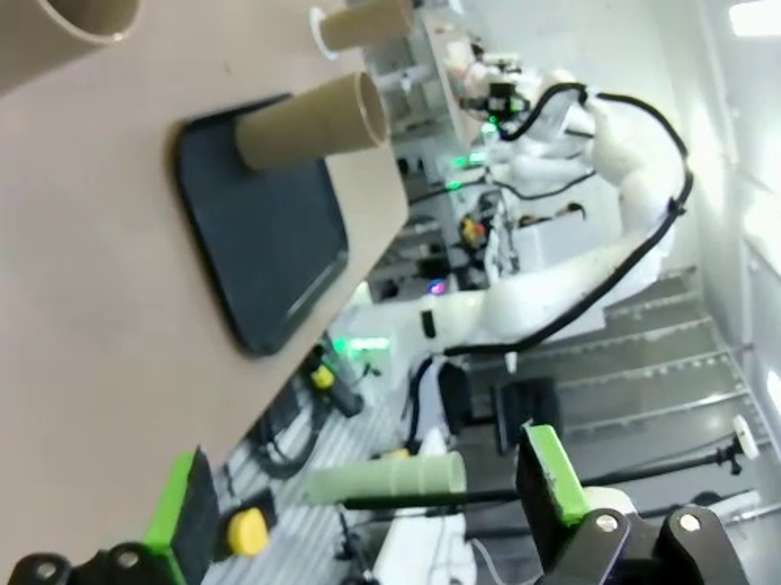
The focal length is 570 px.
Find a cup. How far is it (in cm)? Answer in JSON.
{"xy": [338, 118], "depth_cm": 56.6}
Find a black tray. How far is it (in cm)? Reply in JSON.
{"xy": [268, 227], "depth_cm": 65.7}
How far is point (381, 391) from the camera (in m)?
1.115
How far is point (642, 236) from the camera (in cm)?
91.4
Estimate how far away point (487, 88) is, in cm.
111.4
